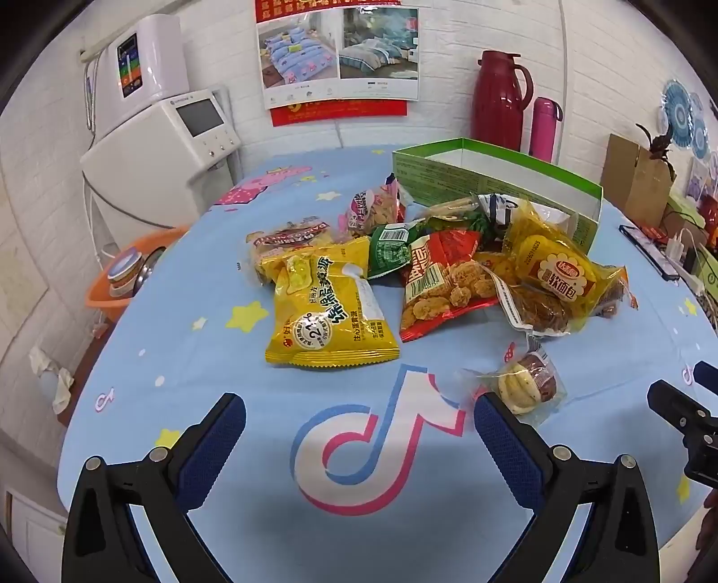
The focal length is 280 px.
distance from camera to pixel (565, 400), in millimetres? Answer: 148 mm
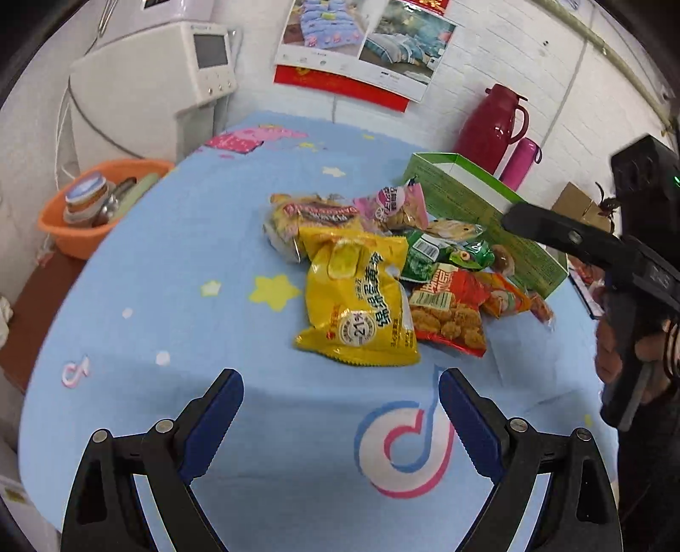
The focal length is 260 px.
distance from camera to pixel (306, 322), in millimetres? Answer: 191 mm
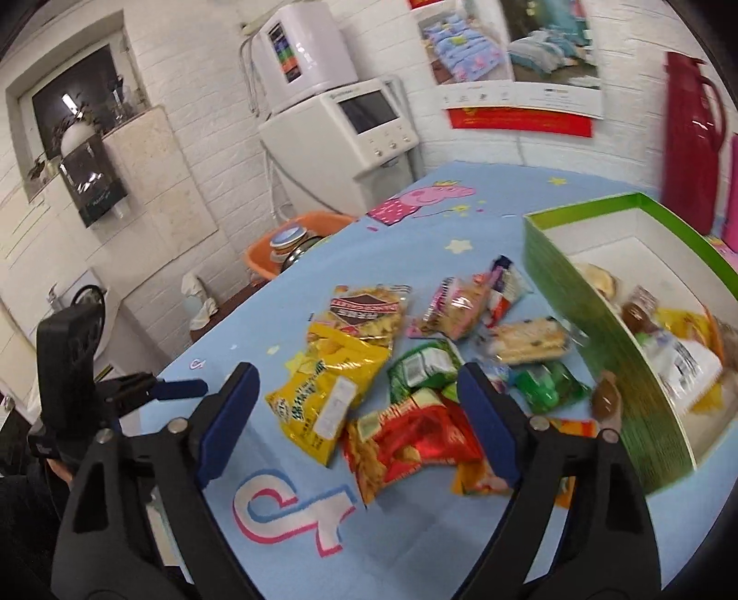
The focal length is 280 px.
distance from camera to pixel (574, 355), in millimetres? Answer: 185 mm
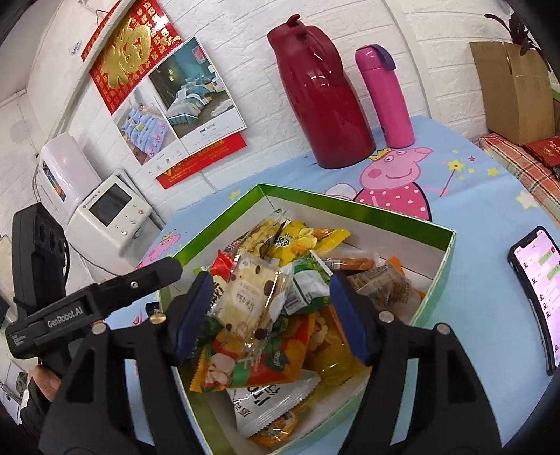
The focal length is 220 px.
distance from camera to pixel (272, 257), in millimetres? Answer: 214 mm
